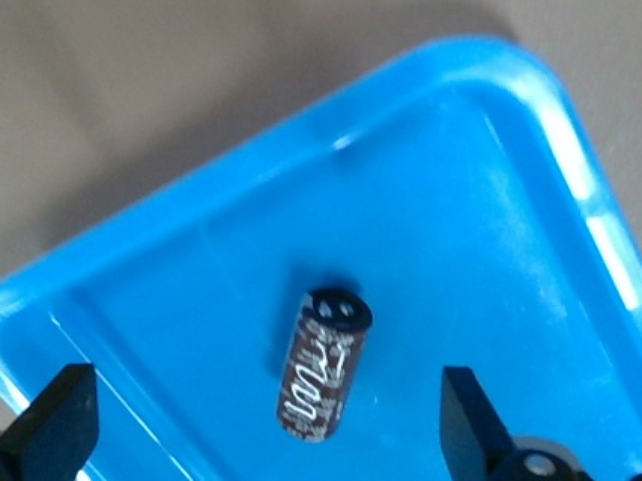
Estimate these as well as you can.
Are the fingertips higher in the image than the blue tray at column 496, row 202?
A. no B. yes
A.

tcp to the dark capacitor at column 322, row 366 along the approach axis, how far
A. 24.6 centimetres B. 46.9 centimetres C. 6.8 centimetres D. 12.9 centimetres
C.

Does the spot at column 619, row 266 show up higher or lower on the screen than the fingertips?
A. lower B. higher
B.

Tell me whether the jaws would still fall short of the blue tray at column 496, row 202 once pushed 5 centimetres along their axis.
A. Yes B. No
A.

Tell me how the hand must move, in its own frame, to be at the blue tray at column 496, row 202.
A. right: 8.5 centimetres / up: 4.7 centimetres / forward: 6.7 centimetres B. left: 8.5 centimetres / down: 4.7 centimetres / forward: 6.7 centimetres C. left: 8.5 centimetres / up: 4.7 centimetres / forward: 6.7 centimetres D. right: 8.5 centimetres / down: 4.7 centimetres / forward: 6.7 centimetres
A.

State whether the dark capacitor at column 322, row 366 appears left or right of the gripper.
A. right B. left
A.

